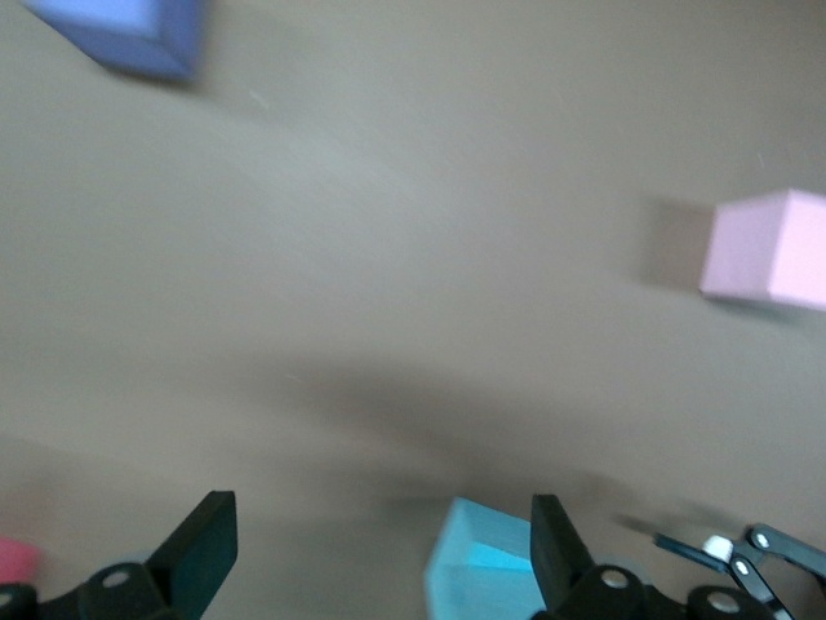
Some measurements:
<question>With depth held fixed, what translation aligns the gripper with the purple foam cube seen at 767,248?
[A] 21.2 centimetres to the right / 9.0 centimetres up [B] 21.2 centimetres to the right / 9.0 centimetres down [C] 21.2 centimetres to the left / 9.0 centimetres down [D] 21.2 centimetres to the left / 9.0 centimetres up</question>
<answer>A</answer>
<question>Advance the TCP 24 centimetres along its approach direction: would it remain short of the purple foam cube seen at 767,248?
[A] No [B] Yes</question>
<answer>A</answer>
<question>How much should the end effector move right or left, up or down, and forward or back to get to the blue block seen at 145,38?
[A] 13.0 centimetres to the right / 19.7 centimetres down / 10.9 centimetres forward [B] 13.0 centimetres to the left / 19.7 centimetres up / 10.9 centimetres forward [C] 13.0 centimetres to the left / 19.7 centimetres down / 10.9 centimetres forward [D] 13.0 centimetres to the right / 19.7 centimetres up / 10.9 centimetres forward</question>
<answer>B</answer>
